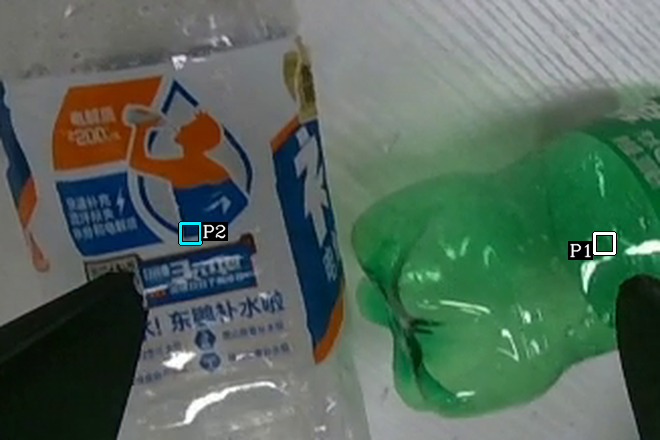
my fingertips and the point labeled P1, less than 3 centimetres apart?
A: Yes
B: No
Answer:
B: No
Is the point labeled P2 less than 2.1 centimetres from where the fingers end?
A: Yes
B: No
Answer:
B: No
